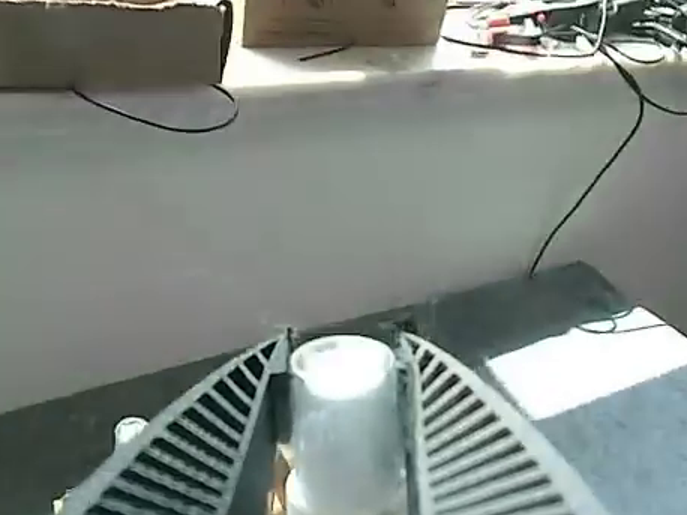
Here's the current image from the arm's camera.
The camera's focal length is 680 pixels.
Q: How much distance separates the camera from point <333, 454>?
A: About 12.4 cm
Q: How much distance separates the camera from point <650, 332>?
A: About 72.2 cm
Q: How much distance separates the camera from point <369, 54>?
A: About 53.3 cm
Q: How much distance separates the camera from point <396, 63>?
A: About 52.4 cm
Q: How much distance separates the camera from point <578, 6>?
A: About 61.5 cm
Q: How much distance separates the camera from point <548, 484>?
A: About 9.2 cm
